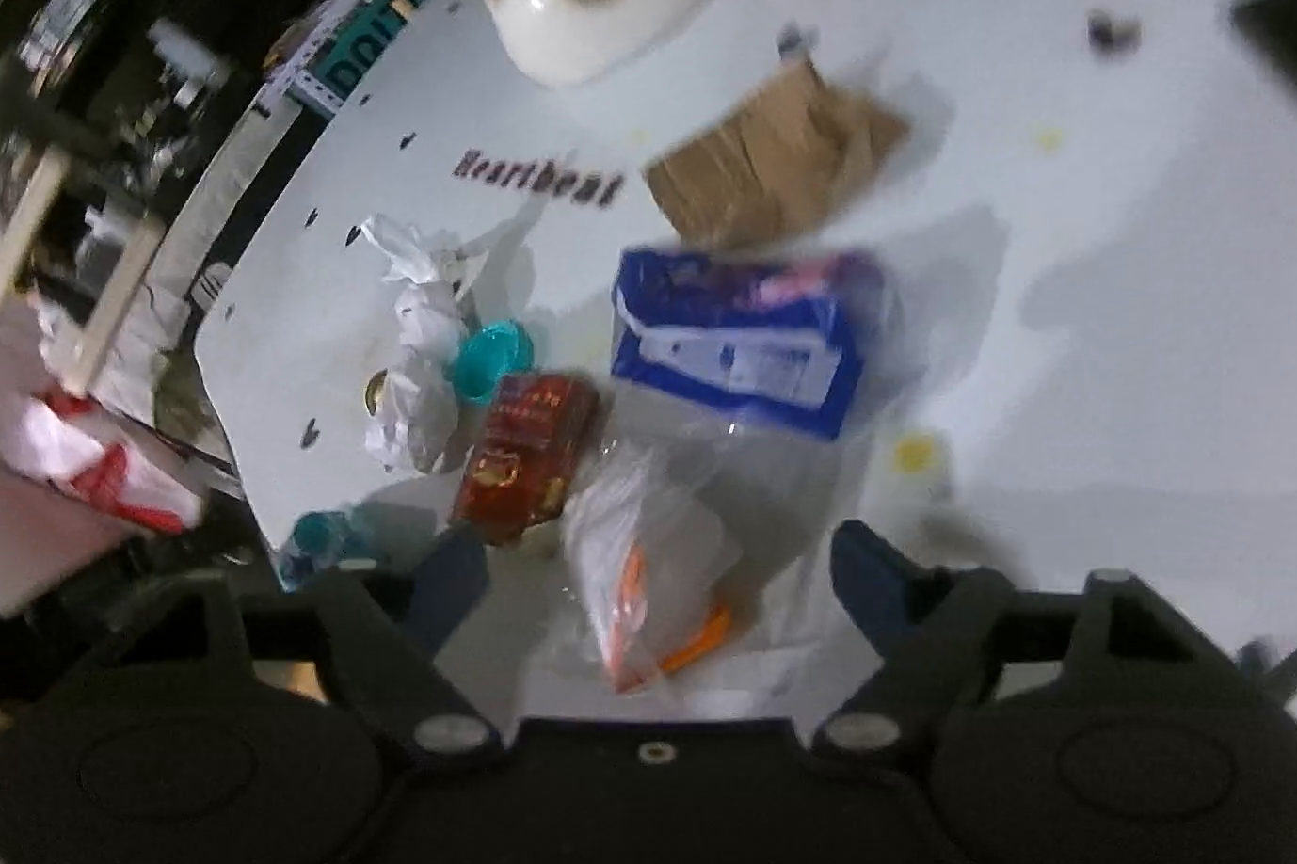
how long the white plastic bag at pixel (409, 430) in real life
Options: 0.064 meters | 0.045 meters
0.064 meters
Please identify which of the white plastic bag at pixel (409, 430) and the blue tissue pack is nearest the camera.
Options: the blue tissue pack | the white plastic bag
the blue tissue pack
